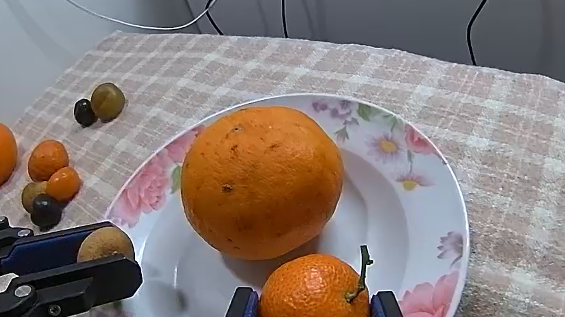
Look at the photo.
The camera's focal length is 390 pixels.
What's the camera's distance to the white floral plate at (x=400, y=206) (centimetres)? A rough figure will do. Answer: 17 centimetres or so.
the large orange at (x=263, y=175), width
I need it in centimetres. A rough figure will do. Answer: 7 centimetres wide.
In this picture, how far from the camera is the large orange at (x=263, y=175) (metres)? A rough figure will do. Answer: It's 0.15 metres away.
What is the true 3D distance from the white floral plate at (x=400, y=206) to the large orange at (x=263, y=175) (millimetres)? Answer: approx 66 millimetres
